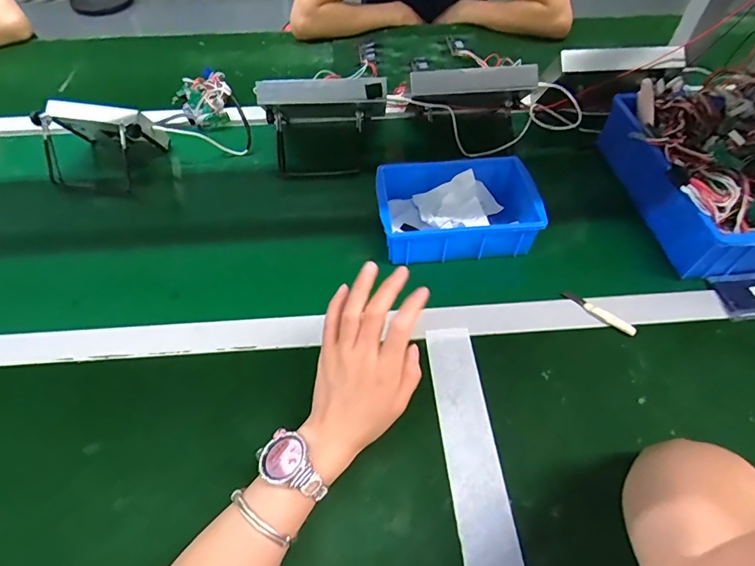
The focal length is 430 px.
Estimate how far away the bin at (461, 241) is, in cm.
57.5
